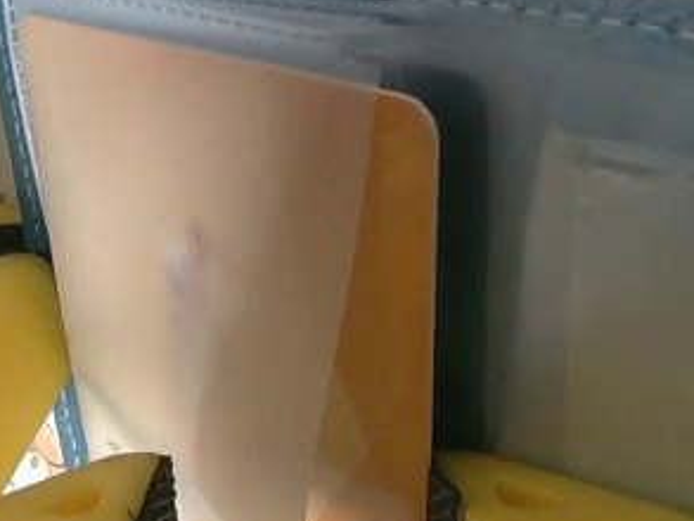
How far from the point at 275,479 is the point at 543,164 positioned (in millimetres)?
48

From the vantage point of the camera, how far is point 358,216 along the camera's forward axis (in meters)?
0.078

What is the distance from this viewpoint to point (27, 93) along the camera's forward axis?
0.340ft

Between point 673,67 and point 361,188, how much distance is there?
26 millimetres

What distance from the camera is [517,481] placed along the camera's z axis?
0.084 meters

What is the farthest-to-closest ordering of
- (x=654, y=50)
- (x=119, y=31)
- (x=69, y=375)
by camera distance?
1. (x=69, y=375)
2. (x=119, y=31)
3. (x=654, y=50)

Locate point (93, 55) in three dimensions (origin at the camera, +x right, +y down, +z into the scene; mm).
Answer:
(-26, -21, 92)

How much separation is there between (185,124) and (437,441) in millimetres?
39

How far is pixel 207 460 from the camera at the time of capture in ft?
0.361

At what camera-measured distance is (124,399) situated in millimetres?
117

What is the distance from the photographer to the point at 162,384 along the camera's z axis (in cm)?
10.9

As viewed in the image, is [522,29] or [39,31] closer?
[522,29]

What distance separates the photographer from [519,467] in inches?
3.41

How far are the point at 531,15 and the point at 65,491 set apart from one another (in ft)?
0.182

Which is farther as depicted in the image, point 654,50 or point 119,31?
point 119,31

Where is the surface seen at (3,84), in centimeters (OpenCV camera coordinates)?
(-4.3, -2.2, 11.1)

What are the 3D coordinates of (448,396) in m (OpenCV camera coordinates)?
(0.009, 0.012, 0.090)

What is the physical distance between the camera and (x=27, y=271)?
11.7cm

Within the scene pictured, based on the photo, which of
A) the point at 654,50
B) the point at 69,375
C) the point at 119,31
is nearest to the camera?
the point at 654,50

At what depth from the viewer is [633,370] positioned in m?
0.076

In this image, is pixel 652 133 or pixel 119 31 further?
pixel 119 31

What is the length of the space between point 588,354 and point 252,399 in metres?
0.037
